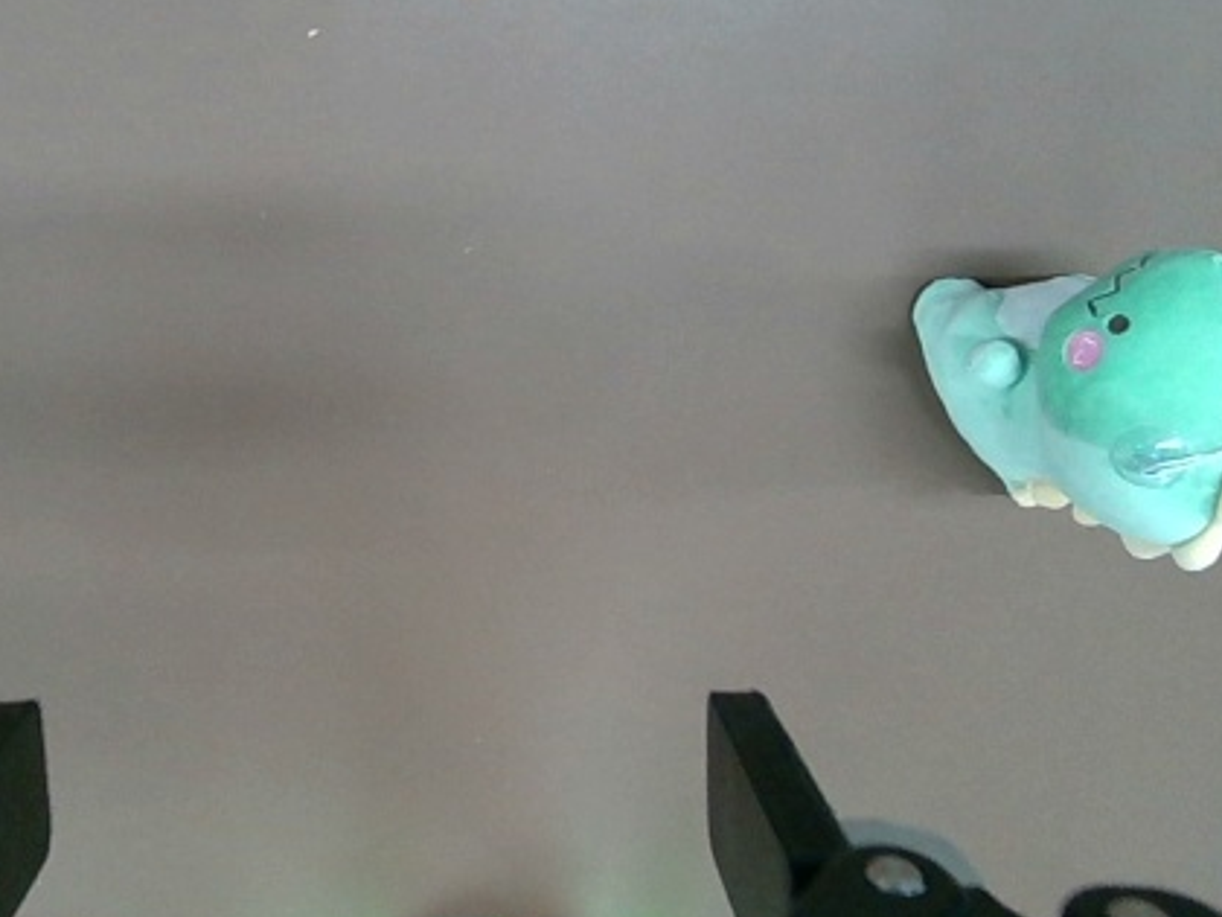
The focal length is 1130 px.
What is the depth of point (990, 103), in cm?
58.2
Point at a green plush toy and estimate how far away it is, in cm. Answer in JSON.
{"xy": [1147, 397], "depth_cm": 44.4}
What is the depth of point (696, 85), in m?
0.581
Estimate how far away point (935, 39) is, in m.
0.575
